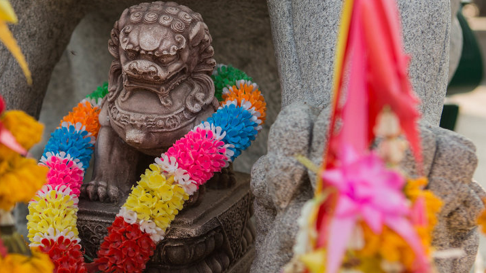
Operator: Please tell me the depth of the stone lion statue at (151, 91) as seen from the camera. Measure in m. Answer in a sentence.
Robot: From the viewpoint of this photo, the stone lion statue at (151, 91) is 0.951 meters away.
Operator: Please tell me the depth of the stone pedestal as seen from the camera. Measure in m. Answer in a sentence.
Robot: From the viewpoint of this photo, the stone pedestal is 0.927 meters away.
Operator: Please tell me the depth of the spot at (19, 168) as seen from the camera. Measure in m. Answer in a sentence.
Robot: From the viewpoint of this photo, the spot at (19, 168) is 0.657 meters away.
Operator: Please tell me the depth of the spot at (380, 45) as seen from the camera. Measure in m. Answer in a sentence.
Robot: From the viewpoint of this photo, the spot at (380, 45) is 0.591 meters away.
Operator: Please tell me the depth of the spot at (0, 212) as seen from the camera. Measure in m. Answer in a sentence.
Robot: From the viewpoint of this photo, the spot at (0, 212) is 0.658 meters away.
